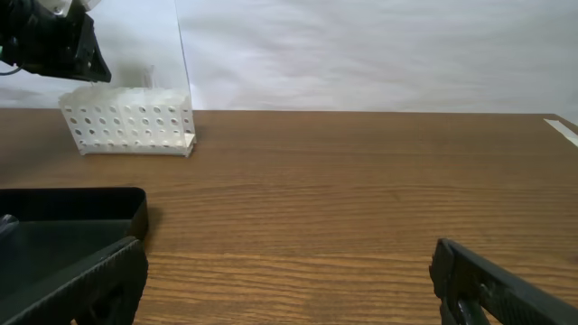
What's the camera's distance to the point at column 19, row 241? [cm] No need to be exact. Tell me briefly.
32 cm or so.
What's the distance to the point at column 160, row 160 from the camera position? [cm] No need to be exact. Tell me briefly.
Maybe 46 cm.
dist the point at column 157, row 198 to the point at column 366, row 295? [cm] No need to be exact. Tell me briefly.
Best guess: 28 cm.
